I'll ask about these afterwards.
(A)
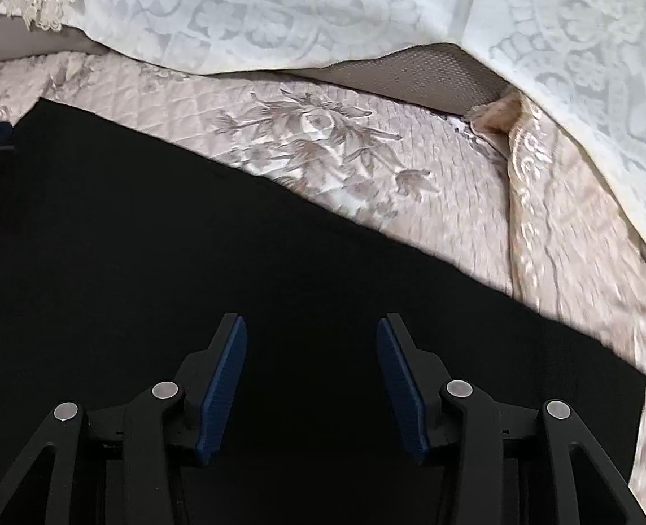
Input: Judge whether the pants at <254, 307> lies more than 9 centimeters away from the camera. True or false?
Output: true
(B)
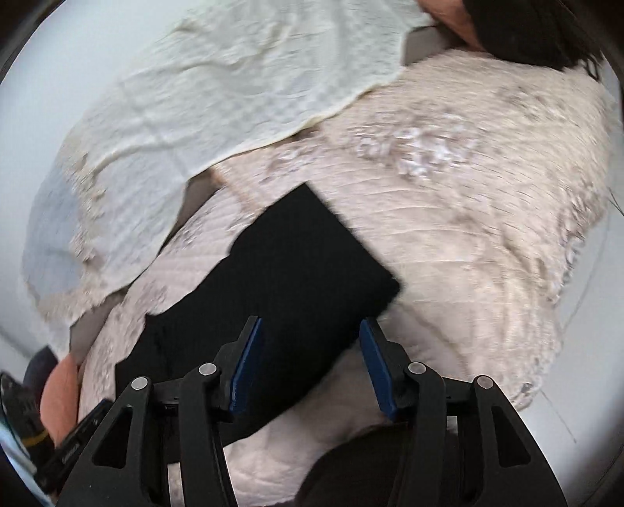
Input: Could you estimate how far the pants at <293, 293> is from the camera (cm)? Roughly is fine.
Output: 18 centimeters
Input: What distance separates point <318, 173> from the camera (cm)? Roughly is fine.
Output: 30 centimeters
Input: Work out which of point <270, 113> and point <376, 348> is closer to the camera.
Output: point <376, 348>
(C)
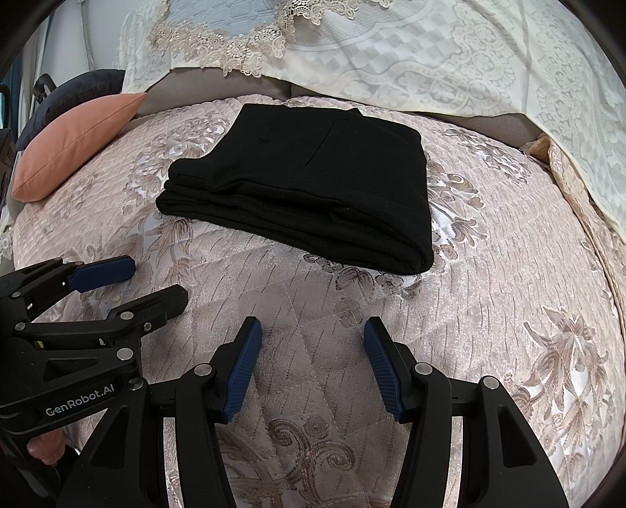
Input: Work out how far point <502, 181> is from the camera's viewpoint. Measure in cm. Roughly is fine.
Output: 20 centimeters
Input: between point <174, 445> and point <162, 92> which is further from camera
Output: point <162, 92>
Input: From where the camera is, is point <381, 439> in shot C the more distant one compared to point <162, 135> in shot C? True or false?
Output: false
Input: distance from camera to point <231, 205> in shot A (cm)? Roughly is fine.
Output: 18 centimeters
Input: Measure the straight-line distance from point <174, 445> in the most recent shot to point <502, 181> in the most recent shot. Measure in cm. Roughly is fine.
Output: 37 centimeters
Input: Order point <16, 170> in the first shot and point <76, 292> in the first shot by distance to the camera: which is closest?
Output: point <76, 292> in the first shot
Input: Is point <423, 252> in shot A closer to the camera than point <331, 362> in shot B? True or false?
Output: false
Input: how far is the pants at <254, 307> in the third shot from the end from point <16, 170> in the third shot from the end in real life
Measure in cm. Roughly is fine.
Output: 25 centimeters
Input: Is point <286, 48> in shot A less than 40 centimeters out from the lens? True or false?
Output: true
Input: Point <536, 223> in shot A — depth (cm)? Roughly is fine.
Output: 20 centimeters
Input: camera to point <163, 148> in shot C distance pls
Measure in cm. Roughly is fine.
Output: 30 centimeters
